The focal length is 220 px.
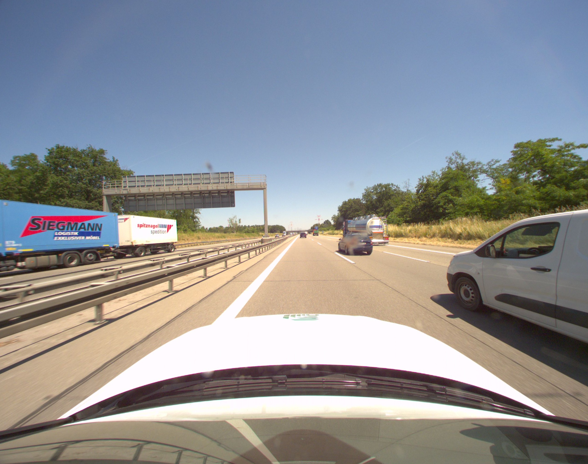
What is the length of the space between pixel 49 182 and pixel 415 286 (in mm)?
49036

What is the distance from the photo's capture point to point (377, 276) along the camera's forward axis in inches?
298

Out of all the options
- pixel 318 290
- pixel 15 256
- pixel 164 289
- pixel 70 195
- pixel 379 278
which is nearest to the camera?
pixel 318 290

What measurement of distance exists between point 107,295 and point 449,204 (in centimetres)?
4434

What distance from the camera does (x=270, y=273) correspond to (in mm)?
8340

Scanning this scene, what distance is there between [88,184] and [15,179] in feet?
33.0

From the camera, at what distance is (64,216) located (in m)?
14.5

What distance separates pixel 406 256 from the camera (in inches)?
536

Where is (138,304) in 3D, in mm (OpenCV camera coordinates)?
(-3527, 1616, 4876)

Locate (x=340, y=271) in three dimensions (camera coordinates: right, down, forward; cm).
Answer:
(164, 156, 859)

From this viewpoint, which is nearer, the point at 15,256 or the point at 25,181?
the point at 15,256

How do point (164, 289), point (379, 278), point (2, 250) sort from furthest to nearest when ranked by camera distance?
1. point (2, 250)
2. point (379, 278)
3. point (164, 289)

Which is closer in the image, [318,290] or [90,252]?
[318,290]

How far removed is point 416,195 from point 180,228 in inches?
2031

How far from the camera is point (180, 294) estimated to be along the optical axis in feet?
18.2

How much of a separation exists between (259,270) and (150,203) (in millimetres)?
26625

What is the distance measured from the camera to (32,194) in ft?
118

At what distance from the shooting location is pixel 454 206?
36593 mm

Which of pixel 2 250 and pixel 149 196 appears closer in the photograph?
pixel 2 250

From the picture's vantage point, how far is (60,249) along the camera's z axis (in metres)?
14.1

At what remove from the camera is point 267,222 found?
2774 cm

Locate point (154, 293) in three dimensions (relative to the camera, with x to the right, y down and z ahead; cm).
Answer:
(-379, 163, 583)

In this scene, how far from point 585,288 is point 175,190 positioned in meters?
31.3
